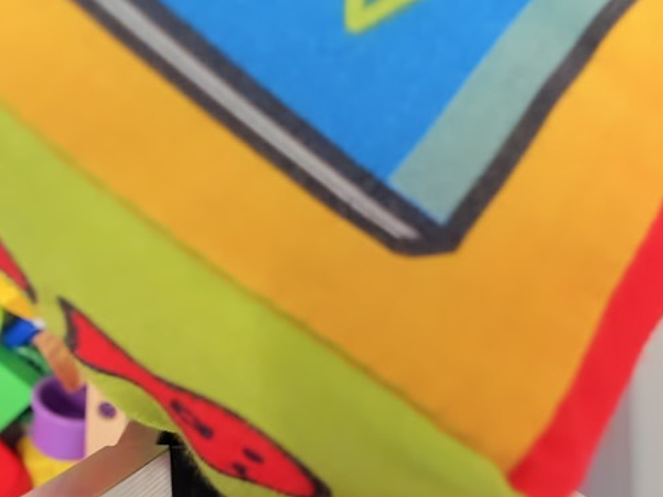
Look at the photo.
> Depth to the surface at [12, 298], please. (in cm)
about 43.8 cm
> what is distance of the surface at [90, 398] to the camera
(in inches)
about 17.0 in
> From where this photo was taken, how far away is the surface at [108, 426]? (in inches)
about 17.2 in
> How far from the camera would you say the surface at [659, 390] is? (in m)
about 0.435 m
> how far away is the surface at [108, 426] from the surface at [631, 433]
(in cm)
about 33.4 cm
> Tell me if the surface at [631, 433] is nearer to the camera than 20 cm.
nope
